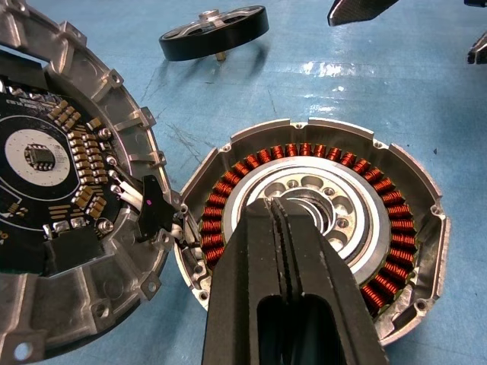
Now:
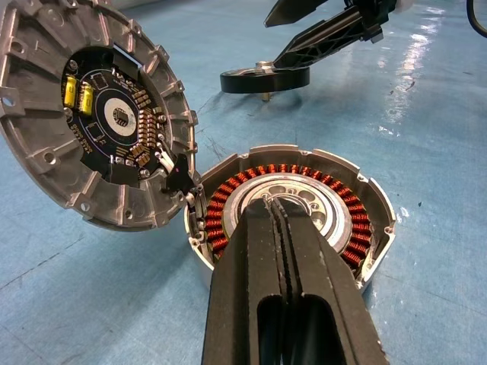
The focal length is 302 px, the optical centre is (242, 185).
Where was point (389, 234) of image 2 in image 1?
[439, 215]
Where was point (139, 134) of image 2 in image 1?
[79, 171]
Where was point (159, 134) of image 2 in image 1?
[108, 158]
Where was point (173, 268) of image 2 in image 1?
[178, 314]
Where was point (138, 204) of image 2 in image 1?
[112, 281]
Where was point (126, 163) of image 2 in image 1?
[73, 224]
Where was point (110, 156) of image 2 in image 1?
[43, 227]
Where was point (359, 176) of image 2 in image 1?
[375, 142]
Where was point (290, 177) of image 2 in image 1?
[290, 163]
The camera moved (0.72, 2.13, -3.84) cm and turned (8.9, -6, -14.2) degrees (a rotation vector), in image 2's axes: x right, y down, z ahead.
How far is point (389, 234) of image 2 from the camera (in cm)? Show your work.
Match in image 1: (439, 215)
Lens distortion: small
Without the rotation = (439, 215) rotated by (-8.9, 6, 14.2) degrees = (476, 326)
Shift in y = 326 − 234 = 92 px
Pixels from centre = 326 − 185 = 141 px
Depth = (focal length × move down − pixels from centre × move ahead) / shift = (302 × 2.13 − 141 × (-3.84)) / 92 = (643.26 − (-541.44)) / 92 = 1184.7 / 92 = 12.9 cm
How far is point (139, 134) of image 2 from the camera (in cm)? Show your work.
Match in image 1: (79, 171)
Lens distortion: small
Without the rotation = (79, 171) rotated by (-8.9, 6, 14.2) degrees = (120, 183)
Shift in y = 183 − 134 = 49 px
Pixels from centre = 183 − 185 = -2 px
Depth = (focal length × move down − pixels from centre × move ahead) / shift = (302 × 2.13 − (-2) × (-3.84)) / 49 = (643.26 − 7.68) / 49 = 635.58 / 49 = 13.0 cm
